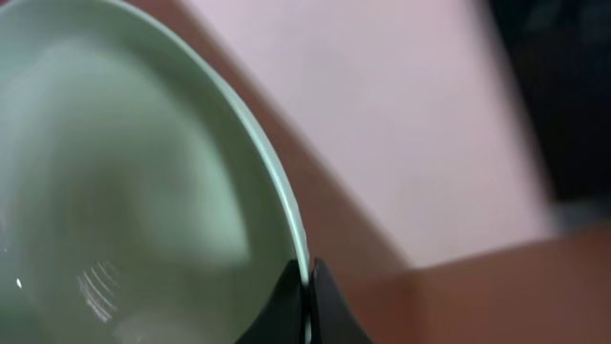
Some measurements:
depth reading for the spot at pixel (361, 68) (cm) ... 52
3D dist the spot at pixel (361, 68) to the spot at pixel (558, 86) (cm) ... 33
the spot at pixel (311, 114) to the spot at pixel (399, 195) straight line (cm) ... 29
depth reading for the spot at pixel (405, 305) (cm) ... 79
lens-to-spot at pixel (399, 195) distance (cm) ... 71
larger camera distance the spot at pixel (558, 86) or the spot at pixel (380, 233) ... spot at pixel (380, 233)
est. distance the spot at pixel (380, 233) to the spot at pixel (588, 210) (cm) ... 45
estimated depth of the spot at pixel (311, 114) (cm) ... 59
